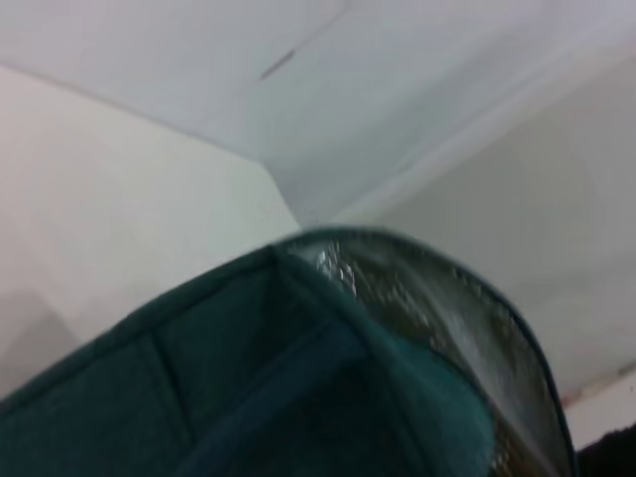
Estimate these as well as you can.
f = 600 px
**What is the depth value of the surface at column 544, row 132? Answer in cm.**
Around 143.0cm

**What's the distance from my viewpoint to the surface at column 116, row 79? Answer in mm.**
Around 507mm

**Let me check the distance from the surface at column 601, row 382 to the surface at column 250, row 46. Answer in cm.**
Around 127.5cm

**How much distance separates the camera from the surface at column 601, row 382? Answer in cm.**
Around 145.7cm

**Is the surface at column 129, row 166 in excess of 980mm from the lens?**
Nope

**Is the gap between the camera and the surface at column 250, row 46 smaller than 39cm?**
Nope

